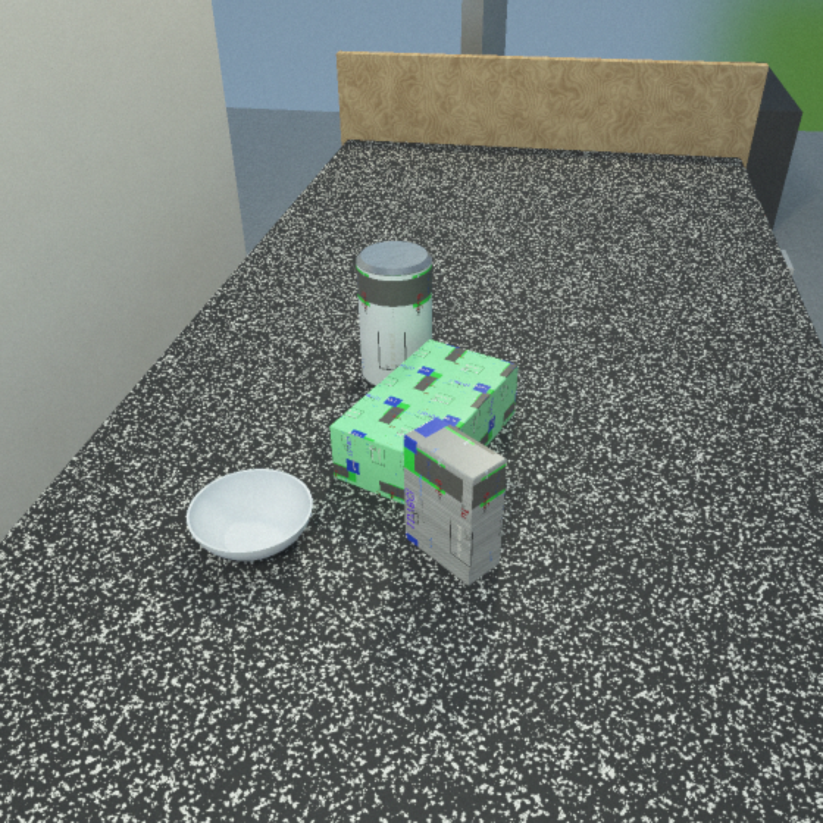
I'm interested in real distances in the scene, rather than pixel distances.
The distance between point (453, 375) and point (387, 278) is 98 millimeters.
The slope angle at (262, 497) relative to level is 45 deg.
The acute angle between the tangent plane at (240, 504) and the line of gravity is 48 deg.
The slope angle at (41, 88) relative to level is 90 deg.
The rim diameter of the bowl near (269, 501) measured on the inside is 85 millimeters.
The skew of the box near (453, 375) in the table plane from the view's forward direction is 31 deg.
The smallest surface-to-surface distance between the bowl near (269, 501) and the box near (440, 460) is 66 millimeters.
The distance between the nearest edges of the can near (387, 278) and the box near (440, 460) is 172 millimeters.
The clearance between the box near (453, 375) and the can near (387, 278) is 5 millimeters.
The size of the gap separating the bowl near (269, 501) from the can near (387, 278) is 166 millimeters.
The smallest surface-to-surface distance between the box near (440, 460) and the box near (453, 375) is 6 millimeters.
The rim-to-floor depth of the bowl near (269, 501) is 26 millimeters.
